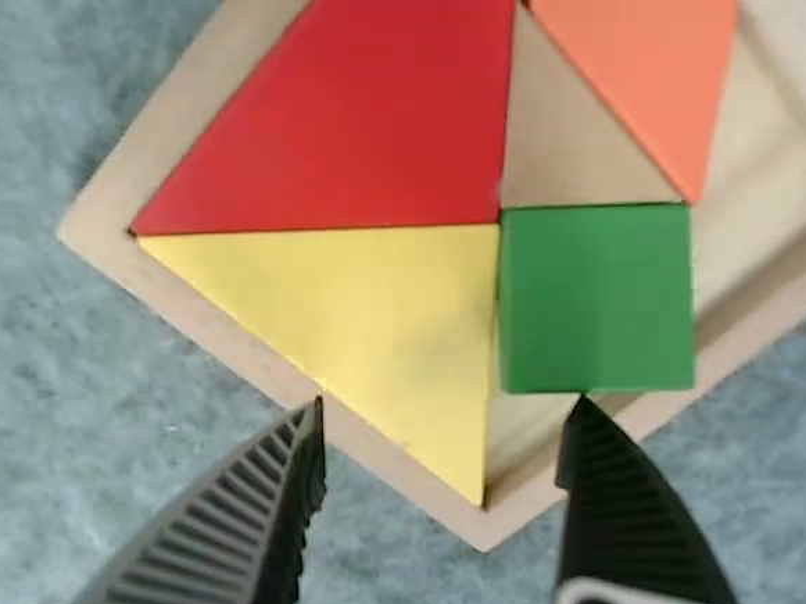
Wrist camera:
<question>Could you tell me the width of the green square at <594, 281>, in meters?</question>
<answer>approximately 0.032 m</answer>
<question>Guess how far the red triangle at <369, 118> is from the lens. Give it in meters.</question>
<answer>approximately 0.106 m</answer>
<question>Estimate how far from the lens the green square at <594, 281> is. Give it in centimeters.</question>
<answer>approximately 10.9 cm</answer>
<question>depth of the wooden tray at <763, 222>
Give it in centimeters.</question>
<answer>approximately 10.9 cm</answer>
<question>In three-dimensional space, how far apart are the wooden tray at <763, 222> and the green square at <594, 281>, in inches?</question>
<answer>approximately 1.2 in</answer>
